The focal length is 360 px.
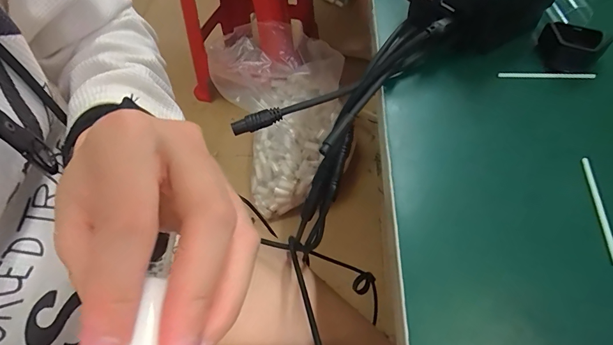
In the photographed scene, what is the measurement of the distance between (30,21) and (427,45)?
0.25 meters

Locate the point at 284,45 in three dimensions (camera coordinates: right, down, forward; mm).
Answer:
(-59, -342, 972)

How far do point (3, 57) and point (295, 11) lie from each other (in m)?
1.19

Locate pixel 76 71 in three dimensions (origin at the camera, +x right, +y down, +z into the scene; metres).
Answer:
(-0.158, -0.069, 0.248)

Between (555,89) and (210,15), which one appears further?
(210,15)

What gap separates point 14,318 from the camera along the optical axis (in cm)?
22.5

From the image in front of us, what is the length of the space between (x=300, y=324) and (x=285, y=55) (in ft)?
2.59

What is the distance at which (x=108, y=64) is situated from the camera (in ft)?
0.81

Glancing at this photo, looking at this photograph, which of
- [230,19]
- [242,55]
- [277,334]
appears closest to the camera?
[277,334]

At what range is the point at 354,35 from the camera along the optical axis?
146.4cm

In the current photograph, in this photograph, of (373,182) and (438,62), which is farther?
(373,182)

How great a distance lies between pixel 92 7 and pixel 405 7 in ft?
0.76

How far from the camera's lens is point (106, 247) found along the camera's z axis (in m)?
0.10

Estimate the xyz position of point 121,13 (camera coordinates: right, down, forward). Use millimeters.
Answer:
(-148, -127, 288)

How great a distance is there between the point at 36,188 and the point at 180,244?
0.20 m

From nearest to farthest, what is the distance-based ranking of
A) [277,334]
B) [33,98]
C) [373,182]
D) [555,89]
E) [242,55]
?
[33,98] < [555,89] < [277,334] < [242,55] < [373,182]

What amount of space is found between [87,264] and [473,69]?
239 mm

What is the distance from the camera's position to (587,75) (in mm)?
232

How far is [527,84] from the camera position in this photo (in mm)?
240

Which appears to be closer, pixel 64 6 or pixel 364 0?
pixel 64 6

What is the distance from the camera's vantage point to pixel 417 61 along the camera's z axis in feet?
0.79

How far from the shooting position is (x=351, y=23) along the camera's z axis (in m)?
1.46

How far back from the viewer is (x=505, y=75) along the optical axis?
236 mm
